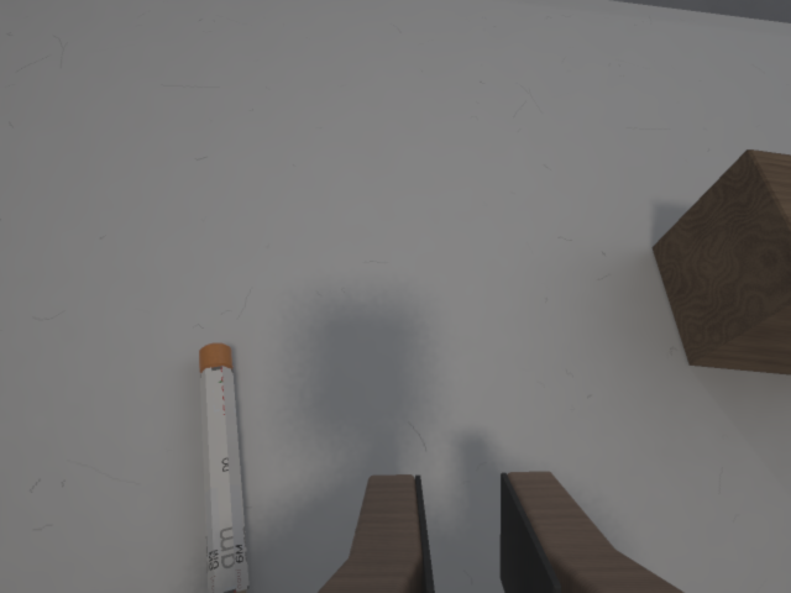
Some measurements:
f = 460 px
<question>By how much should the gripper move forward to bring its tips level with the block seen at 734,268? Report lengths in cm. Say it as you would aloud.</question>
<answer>seven centimetres</answer>
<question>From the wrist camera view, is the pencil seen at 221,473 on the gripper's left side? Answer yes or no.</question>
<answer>yes</answer>
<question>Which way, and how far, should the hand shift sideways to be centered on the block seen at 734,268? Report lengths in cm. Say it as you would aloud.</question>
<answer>right eleven centimetres</answer>
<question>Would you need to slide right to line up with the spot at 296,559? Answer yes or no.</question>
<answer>no</answer>
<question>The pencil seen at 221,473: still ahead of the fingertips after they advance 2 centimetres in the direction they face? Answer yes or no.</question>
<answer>yes</answer>
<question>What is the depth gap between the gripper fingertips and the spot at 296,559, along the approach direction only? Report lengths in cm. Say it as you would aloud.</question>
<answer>three centimetres</answer>
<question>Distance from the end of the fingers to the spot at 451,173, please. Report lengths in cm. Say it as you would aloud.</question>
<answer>sixteen centimetres</answer>
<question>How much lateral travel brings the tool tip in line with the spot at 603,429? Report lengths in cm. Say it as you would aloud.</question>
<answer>right six centimetres</answer>
